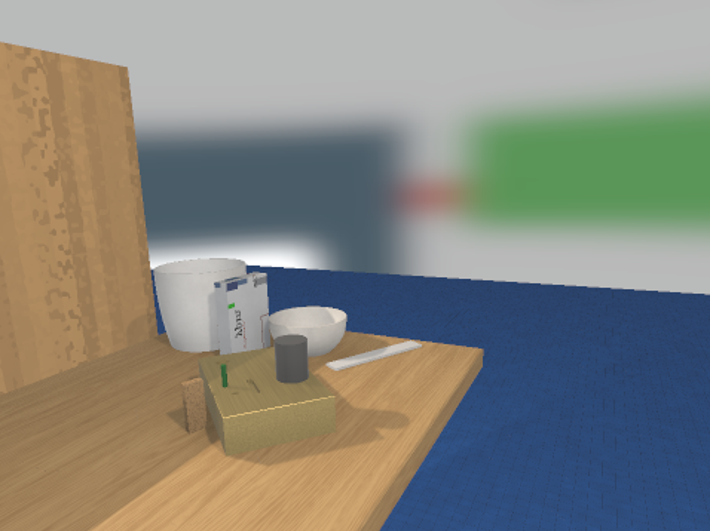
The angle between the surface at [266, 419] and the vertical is 0°.
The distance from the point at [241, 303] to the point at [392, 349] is 23.4 centimeters.
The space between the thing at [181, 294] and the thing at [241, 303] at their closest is 1.7 centimeters.
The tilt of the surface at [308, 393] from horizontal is 2°.
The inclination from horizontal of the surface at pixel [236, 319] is 90°.
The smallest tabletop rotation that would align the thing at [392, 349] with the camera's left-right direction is 37°.
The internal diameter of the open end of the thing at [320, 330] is 11.3 centimeters.
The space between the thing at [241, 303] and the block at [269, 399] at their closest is 7.1 centimeters.
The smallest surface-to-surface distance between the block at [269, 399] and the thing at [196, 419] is 0.8 centimeters.
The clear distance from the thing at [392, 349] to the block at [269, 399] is 5.9 centimeters.
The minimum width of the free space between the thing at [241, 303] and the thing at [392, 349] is 12.5 centimeters.
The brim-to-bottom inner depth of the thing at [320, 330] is 4.5 centimeters.
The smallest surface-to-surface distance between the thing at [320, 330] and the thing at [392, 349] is 2.8 centimeters.
